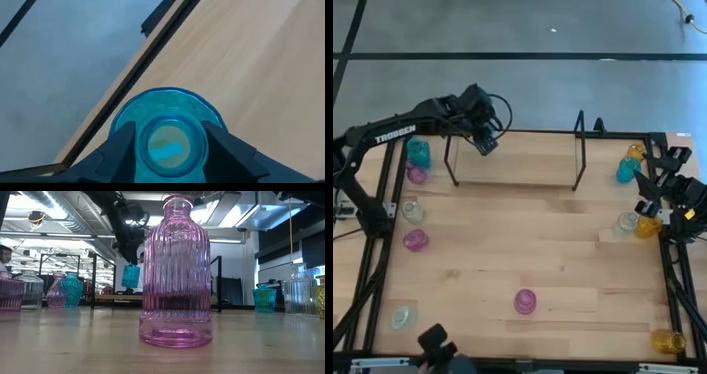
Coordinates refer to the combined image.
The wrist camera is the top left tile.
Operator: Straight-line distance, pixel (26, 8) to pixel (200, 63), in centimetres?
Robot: 150.9
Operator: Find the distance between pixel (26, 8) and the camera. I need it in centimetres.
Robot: 136.0
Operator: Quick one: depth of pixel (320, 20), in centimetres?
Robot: 23.6
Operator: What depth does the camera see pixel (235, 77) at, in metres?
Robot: 0.238
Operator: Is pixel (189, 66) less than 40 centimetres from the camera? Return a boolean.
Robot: true
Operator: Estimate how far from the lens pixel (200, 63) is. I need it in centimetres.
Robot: 24.6
